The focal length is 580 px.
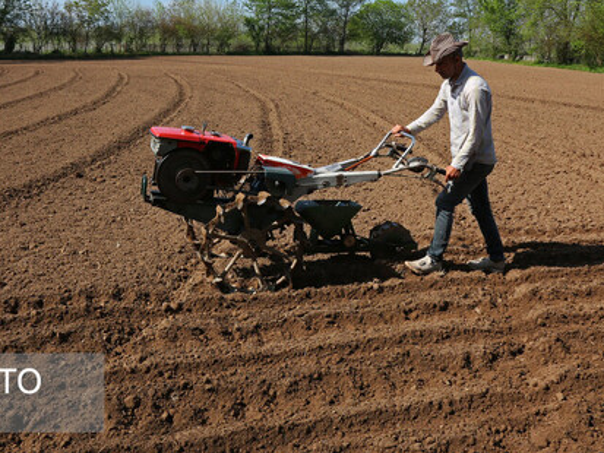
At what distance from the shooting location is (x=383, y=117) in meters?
15.3

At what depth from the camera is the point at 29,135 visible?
38.3ft

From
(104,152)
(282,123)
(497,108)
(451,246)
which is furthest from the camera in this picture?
(497,108)

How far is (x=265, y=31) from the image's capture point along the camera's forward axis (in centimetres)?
7374

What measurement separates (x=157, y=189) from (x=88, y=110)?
427 inches

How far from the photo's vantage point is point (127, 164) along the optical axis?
973cm

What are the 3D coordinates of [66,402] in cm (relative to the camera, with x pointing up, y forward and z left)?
(-114, 367, 153)

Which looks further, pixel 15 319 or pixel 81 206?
pixel 81 206

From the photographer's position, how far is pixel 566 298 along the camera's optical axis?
211 inches

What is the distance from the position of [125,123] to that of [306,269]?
915 centimetres

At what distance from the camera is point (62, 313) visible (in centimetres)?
465

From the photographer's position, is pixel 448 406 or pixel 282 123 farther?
pixel 282 123

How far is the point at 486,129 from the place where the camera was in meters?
5.08

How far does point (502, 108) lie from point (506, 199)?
977 centimetres

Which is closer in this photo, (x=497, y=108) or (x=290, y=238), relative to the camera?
(x=290, y=238)

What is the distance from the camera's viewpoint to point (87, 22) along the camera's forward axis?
55621 mm

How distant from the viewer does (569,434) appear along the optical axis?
12.0 ft

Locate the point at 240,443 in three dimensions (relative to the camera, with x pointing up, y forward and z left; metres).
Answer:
(-1.28, 3.43, 0.37)

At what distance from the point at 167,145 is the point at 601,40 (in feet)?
146

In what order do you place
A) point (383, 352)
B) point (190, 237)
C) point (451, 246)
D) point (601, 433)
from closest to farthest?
point (601, 433) → point (383, 352) → point (190, 237) → point (451, 246)

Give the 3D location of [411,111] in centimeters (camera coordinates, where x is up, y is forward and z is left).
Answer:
(324, 1666, -305)

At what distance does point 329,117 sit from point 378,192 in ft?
21.7

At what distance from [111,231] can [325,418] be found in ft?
12.8
